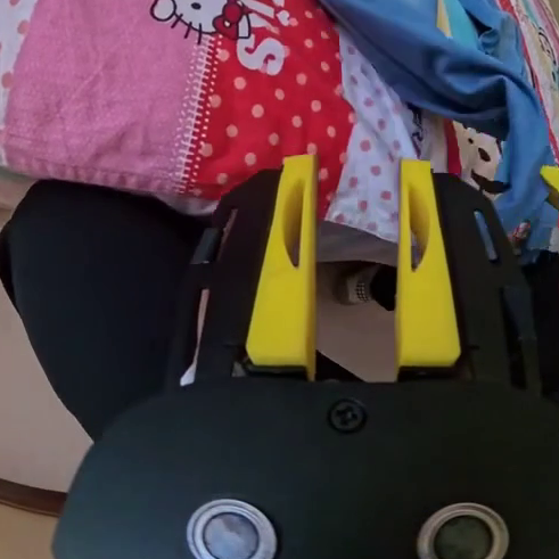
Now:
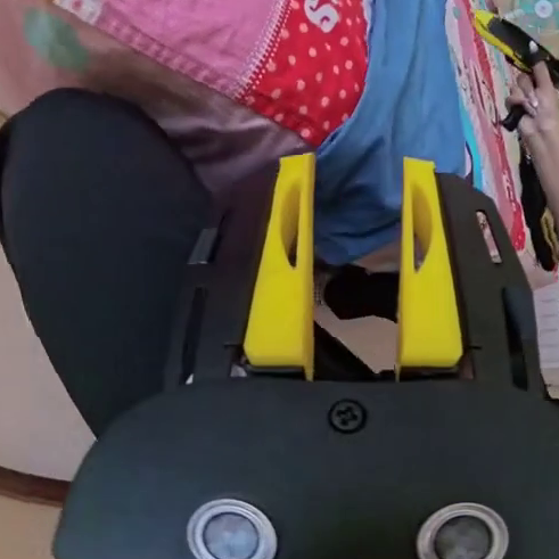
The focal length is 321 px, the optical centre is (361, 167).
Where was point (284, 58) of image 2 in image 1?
[220, 133]
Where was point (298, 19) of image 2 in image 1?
[231, 73]
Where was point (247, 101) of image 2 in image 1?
[193, 193]
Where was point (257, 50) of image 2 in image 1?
[183, 137]
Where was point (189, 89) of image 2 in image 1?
[130, 191]
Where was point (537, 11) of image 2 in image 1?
out of view
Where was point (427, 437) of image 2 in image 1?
on the gripper
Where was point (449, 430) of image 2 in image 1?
on the gripper
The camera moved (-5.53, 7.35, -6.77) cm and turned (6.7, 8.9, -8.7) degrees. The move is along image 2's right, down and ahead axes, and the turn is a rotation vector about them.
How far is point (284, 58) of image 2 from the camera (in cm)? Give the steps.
Same point in image 1: (220, 133)
Lens distortion: too large to triangulate
Depth by eye ≈ 25.1 cm
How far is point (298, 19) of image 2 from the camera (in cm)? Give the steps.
Same point in image 1: (231, 73)
Lens distortion: too large to triangulate
Depth by eye ≈ 26.1 cm
